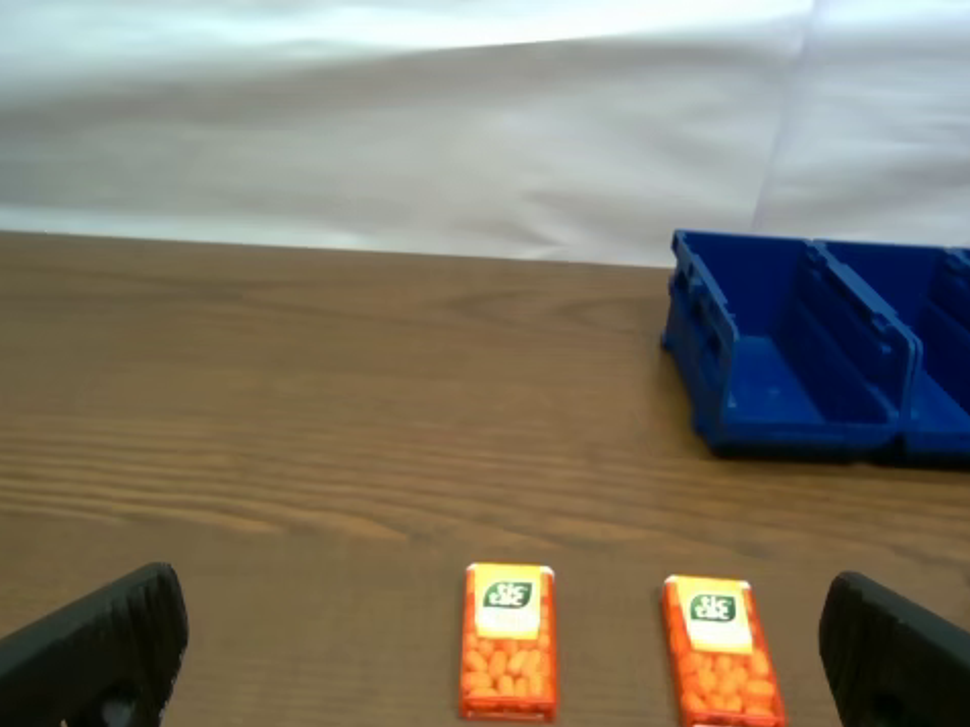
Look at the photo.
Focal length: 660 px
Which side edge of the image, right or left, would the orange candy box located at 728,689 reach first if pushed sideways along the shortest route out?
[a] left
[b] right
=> b
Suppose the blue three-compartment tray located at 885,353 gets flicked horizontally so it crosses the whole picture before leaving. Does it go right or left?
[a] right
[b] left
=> b
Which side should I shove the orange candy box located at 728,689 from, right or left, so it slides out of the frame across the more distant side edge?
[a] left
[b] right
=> b
